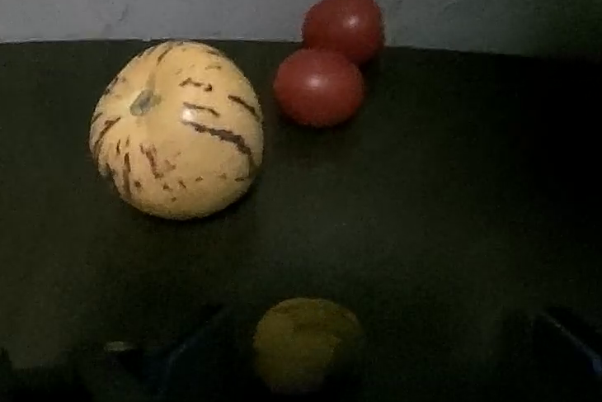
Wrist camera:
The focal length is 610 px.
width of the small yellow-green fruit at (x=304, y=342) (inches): 1.1
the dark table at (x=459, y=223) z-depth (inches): 8.0
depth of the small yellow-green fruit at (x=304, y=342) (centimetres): 14.5
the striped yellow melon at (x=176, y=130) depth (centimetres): 15.9
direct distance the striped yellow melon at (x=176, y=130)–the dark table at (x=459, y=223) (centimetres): 9.7
